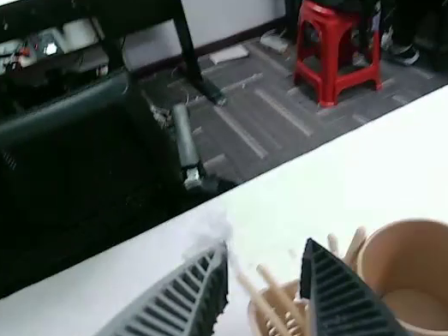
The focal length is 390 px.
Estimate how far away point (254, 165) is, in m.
1.489
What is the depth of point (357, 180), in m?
0.466
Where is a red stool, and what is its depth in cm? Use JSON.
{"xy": [333, 26], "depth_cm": 144.9}
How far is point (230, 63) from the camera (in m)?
1.949
